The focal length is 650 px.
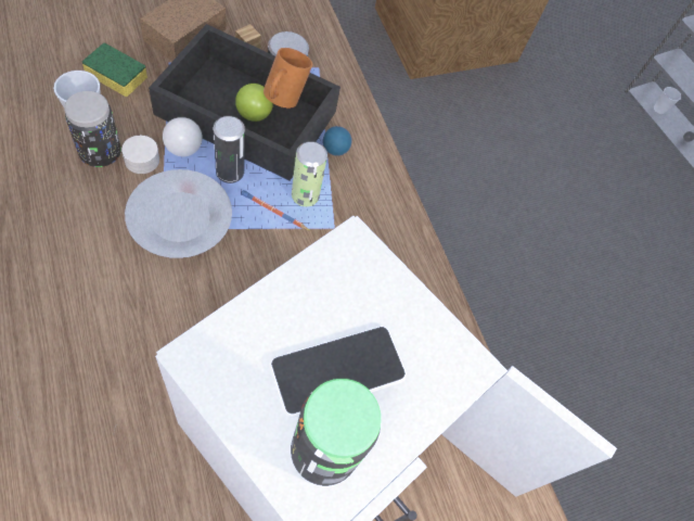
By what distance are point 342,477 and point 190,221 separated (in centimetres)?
64.2

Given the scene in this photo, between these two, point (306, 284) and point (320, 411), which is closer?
point (320, 411)

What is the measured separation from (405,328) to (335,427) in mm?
240

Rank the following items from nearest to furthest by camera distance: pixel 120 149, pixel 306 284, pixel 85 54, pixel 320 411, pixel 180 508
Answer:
pixel 320 411 < pixel 306 284 < pixel 180 508 < pixel 120 149 < pixel 85 54

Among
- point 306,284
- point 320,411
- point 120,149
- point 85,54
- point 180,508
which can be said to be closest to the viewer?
point 320,411

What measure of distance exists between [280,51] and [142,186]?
352 mm

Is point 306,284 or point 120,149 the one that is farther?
point 120,149

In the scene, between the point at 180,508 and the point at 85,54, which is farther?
the point at 85,54

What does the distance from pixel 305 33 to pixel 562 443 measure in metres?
1.019

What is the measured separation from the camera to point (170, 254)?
110.2 cm

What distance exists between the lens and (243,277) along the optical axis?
1.121 meters

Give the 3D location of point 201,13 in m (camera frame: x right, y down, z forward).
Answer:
(-0.298, -0.504, 1.322)

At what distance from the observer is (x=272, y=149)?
1171mm

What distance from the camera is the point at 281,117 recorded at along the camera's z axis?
1295mm

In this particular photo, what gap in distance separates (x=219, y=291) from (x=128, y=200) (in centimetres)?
23.4

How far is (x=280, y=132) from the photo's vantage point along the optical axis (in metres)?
1.276

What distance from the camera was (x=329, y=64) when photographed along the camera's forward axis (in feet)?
4.547

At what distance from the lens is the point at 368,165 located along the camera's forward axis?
1.274 metres

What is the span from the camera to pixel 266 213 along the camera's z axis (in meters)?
1.188

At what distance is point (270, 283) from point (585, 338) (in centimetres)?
168.9

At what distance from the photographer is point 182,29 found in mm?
1293

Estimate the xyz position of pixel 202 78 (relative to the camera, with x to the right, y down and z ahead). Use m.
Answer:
(-0.294, -0.369, 1.313)

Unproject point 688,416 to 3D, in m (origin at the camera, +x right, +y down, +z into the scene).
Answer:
(1.116, 0.509, 2.115)
